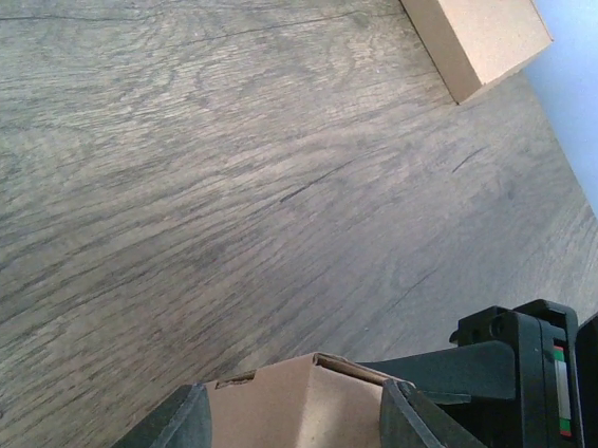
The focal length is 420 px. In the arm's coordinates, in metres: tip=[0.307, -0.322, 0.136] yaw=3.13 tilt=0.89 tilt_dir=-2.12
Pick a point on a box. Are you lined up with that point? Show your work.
Box: at (480, 41)
Going straight down, the gripper lands at: (295, 408)
Error right in the image ≈ 0.265 m
Error up in the image ≈ 0.316 m
Image right, in the arm's axes = (cos(yaw), sin(yaw)) = (cos(3.13), sin(3.13)) = (-1.000, 0.012)
Image up, in the arm's axes = (-sin(yaw), cos(yaw)) = (-0.012, -1.000)
Move = error right × image right + error up × image up = 0.265 × (-1.000, 0.012) + 0.316 × (-0.012, -1.000) = (-0.269, -0.313) m
New position = tip + move = (0.307, -0.322) + (-0.269, -0.313) = (0.038, -0.635) m
Distance to move = √((-0.269)² + (-0.313)²) = 0.413 m
Lined up (within 0.02 m)? 0.413 ≥ 0.02, so no
